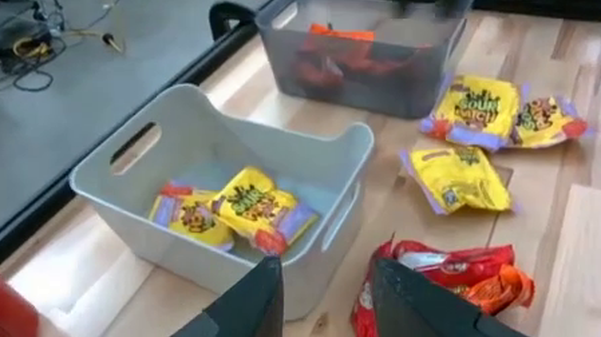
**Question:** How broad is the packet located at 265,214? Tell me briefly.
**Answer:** Approximately 2.9 inches.

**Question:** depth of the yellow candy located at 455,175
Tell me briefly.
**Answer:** 13.6 inches.

